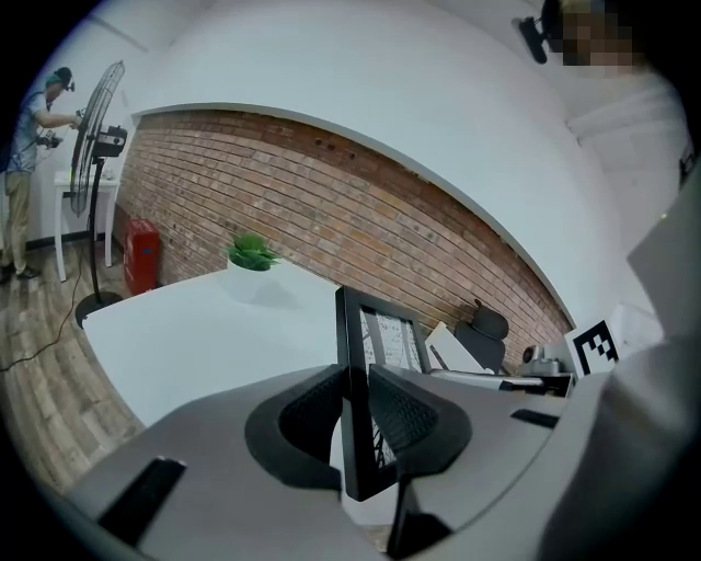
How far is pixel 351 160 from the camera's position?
2.333 ft

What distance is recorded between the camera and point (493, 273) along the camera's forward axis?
830mm

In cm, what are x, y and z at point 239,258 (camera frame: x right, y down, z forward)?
(-26.1, -5.7, 33.7)

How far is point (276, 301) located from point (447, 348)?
2.258 ft

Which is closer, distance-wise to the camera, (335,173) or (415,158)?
(415,158)

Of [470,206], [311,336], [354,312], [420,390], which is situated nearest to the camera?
[420,390]

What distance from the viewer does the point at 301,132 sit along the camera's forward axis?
668 millimetres

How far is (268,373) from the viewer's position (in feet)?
0.826

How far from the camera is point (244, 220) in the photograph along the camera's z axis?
788 millimetres

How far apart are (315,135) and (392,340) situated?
3.265 ft

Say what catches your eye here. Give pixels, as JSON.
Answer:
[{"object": "person", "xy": [22, 176]}]

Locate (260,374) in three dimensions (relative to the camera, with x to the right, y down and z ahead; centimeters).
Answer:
(-15.8, 15.7, 24.0)

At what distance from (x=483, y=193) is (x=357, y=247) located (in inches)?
26.56

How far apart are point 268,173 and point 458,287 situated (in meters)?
1.218

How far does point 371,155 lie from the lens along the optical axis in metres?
0.701

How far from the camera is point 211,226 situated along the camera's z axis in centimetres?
79.4

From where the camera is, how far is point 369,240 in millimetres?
807

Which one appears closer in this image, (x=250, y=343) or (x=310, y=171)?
(x=250, y=343)
